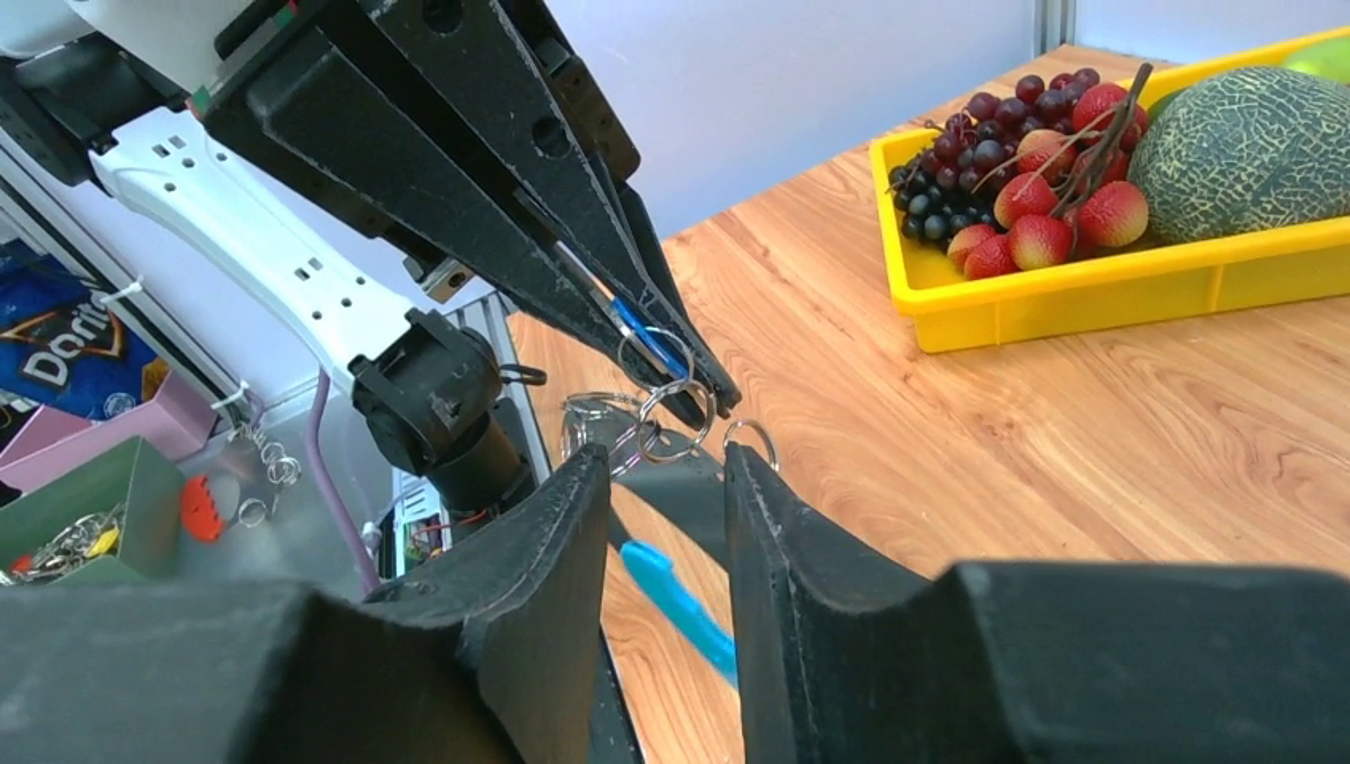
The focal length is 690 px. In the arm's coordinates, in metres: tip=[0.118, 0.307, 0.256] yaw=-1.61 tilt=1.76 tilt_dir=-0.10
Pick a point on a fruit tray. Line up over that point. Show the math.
Fruit tray: at (1277, 266)
Spot straight below the gripper: below the image
Error right in the image: about 0.316 m
Error up in the image: about 0.249 m
Image right, in the arm's axes = (cos(yaw), sin(yaw)) = (cos(-1.61), sin(-1.61)) = (-0.039, -0.999)
Image up, in the arm's axes = (-sin(yaw), cos(yaw)) = (0.999, -0.039)
Move = error right * image right + error up * image up = 0.316 * (-0.039, -0.999) + 0.249 * (0.999, -0.039) = (0.236, -0.325) m
Goal = tip + move = (0.118, 0.307) + (0.236, -0.325) = (0.354, -0.018) m
Length of the move = sqrt(0.236^2 + (-0.325)^2) = 0.402 m
Already lined up (within 0.02 m)? 0.402 >= 0.02, so no
